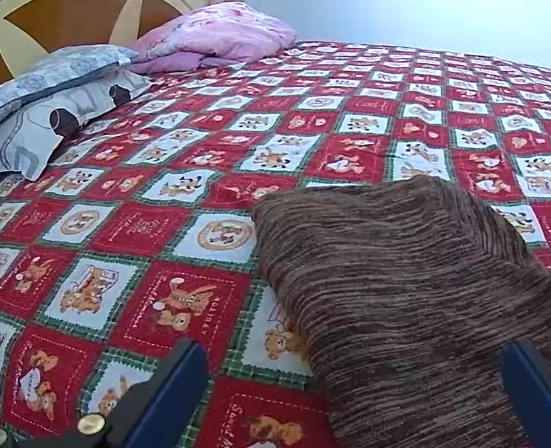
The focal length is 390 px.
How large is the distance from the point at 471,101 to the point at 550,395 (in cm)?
79.9

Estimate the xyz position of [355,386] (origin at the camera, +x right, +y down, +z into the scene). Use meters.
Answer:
(0.039, 0.086, 0.187)

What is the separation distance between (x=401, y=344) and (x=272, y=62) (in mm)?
1073

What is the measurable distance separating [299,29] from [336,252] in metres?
2.31

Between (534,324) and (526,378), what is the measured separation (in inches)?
6.89

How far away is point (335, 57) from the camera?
1.16 metres

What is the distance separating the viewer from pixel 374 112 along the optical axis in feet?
2.11

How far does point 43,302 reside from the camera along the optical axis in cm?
30.2

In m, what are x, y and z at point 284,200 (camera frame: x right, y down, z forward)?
(0.007, -0.019, 0.304)

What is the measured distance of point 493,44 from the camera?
6.121ft

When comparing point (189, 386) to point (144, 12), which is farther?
point (144, 12)

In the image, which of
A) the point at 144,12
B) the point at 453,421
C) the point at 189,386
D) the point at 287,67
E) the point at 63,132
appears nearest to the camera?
the point at 189,386

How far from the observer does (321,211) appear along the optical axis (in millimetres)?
288

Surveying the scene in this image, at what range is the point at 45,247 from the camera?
373 millimetres

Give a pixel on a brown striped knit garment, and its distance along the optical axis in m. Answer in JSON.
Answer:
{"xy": [427, 324], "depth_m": 0.218}

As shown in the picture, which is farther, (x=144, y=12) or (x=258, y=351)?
(x=144, y=12)

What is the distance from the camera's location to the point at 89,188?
1.581 feet

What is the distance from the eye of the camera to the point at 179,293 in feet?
0.97
